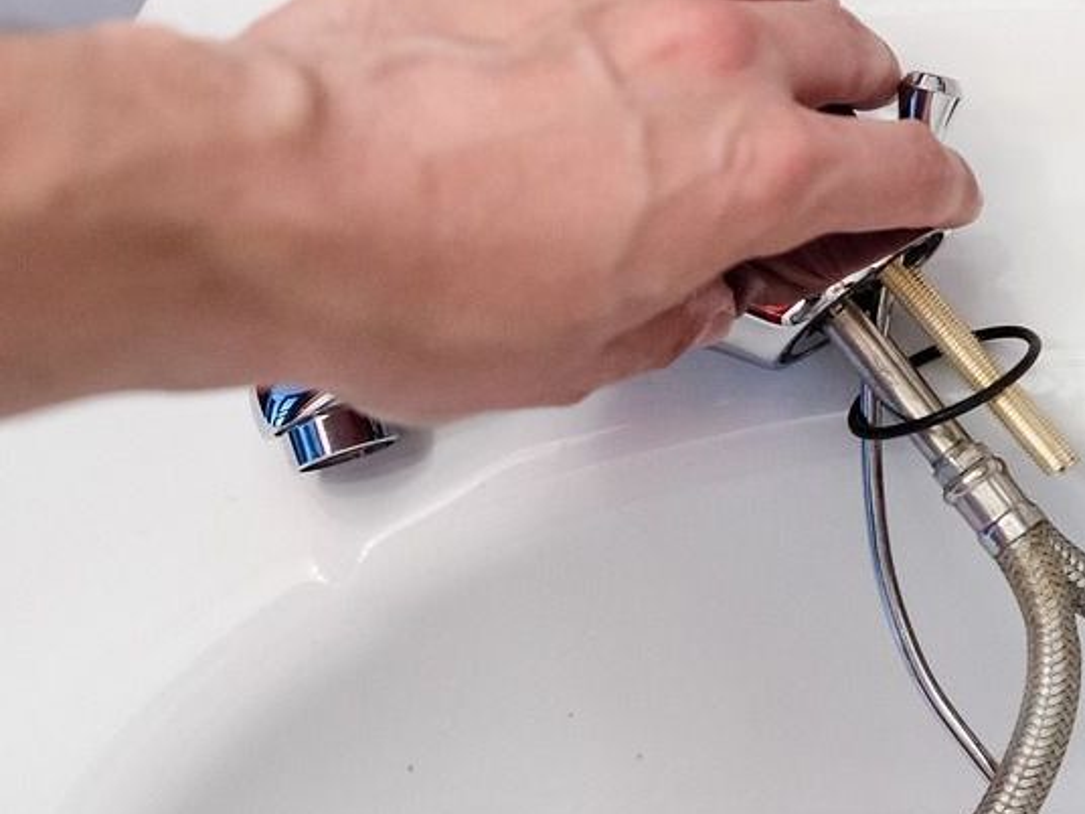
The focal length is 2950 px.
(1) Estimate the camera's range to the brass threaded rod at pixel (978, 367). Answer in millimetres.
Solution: approximately 556 mm
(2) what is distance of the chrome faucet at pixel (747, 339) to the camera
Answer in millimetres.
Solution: approximately 563 mm
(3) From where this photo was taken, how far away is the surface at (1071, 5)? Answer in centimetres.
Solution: approximately 62 cm
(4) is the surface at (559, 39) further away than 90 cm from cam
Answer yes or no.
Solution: no
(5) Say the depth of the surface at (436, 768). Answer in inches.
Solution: approximately 24 in
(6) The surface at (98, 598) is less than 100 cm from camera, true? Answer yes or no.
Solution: yes
